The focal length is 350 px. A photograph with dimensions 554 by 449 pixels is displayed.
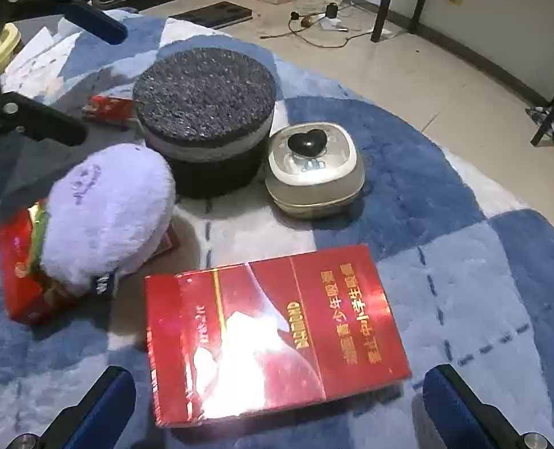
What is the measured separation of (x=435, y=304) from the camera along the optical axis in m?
0.14

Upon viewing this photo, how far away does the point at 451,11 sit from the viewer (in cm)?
139.3

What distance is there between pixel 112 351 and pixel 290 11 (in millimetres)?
1813

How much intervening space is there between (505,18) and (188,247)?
6.074 ft

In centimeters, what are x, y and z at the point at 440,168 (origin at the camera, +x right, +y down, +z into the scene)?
(9.5, -3.5, 19.0)

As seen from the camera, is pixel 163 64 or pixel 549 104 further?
pixel 549 104

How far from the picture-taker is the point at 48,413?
0.353ft

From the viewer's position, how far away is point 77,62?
0.28 meters

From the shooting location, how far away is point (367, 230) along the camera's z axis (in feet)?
0.53

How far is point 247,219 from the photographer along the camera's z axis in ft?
0.54

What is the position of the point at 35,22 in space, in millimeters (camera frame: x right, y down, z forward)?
(-354, -322, 377)

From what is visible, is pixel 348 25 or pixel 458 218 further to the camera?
pixel 348 25

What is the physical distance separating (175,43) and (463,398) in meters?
0.33

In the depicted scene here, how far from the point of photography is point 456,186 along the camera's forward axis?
182mm

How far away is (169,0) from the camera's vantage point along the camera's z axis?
5.162ft

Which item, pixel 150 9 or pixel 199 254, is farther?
pixel 150 9

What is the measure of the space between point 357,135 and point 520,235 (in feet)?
0.36

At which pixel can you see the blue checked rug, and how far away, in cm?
(474,231), 16.4 cm
